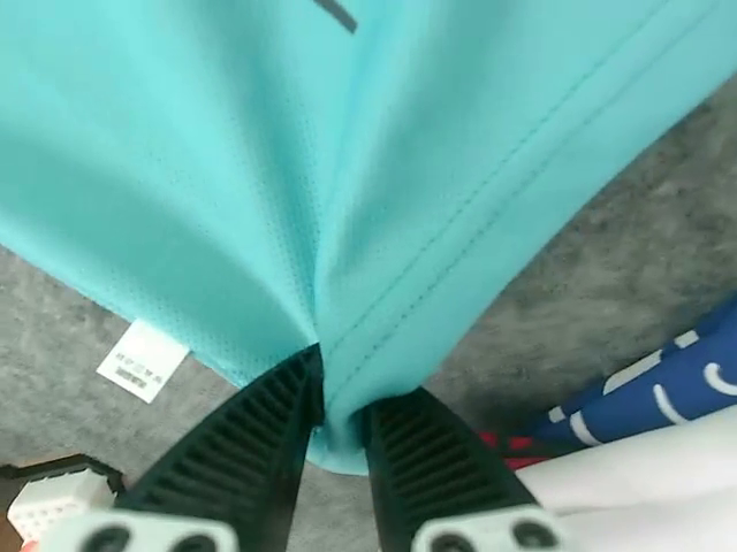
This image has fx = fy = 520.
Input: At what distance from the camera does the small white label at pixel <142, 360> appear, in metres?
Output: 0.192 metres
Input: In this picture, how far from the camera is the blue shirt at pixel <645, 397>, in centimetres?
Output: 14.4 centimetres
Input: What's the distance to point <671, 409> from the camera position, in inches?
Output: 5.4 inches
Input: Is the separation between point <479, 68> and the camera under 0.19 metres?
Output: Yes
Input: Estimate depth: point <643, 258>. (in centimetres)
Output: 13.7 centimetres
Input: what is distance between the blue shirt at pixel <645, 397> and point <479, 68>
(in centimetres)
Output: 10.0 centimetres
